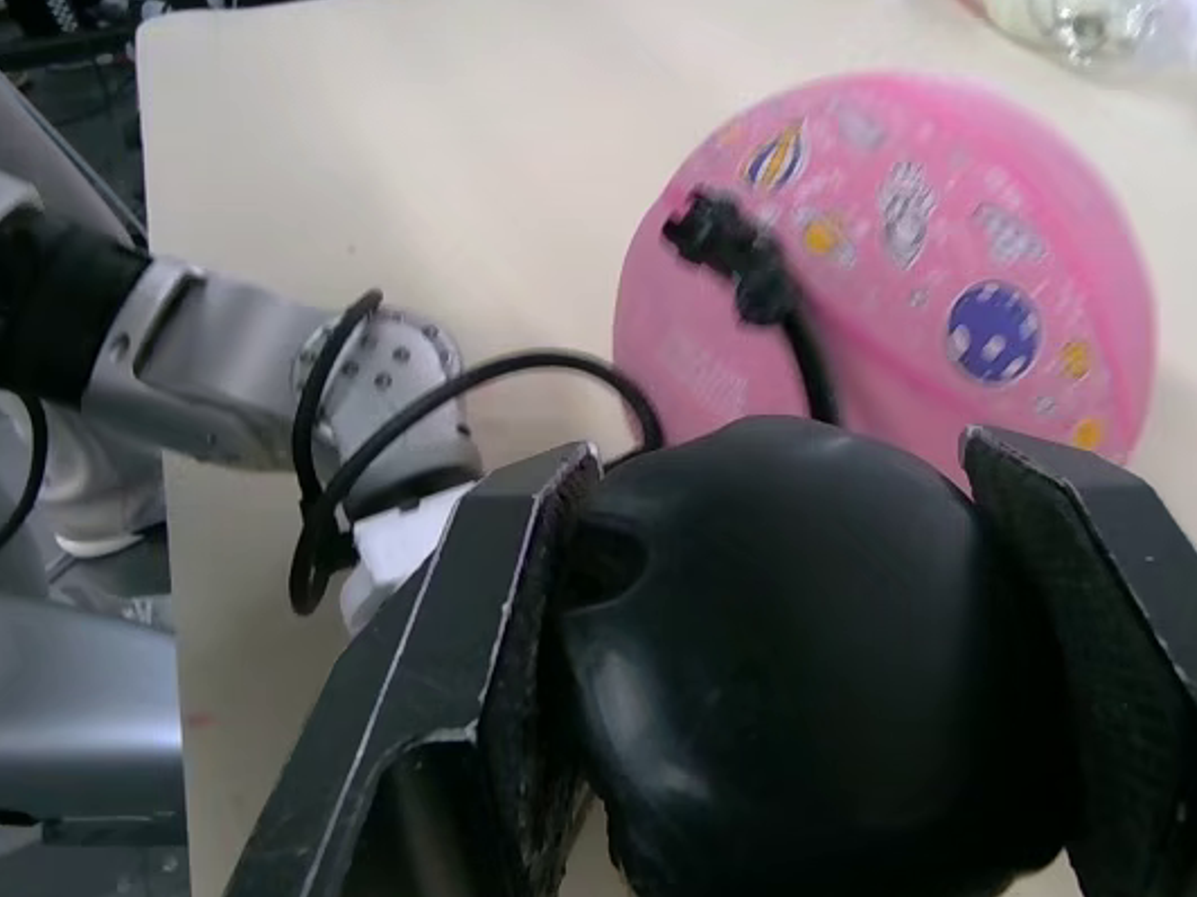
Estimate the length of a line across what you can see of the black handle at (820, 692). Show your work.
True size ≈ 3.9 cm
Endpoints: (586, 770), (1031, 622)
Apparent size = sqrt((1031 - 586)^2 + (770 - 622)^2) = 469 px
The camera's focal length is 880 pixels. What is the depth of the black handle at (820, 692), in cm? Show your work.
Depth = focal length * true size / apparent size = 880 * 3.9 / 469 = 7.3 cm
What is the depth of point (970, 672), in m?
0.069
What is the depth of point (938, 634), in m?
0.070
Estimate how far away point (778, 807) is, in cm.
6.2
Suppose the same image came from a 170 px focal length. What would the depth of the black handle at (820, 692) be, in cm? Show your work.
Depth = focal length * true size / apparent size = 170 * 3.9 / 469 = 1.4 cm
